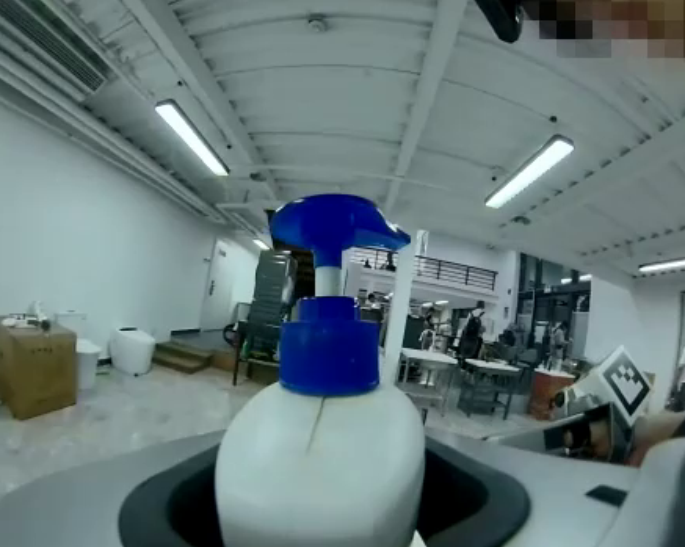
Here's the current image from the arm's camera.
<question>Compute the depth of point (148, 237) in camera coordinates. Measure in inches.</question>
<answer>112.9</answer>
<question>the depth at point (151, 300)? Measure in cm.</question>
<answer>298.4</answer>
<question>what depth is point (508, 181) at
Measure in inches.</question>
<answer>78.2</answer>
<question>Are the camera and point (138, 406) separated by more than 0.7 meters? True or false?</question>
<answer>True.</answer>
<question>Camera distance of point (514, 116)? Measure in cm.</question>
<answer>158.3</answer>
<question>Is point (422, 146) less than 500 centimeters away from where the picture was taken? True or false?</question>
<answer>True.</answer>
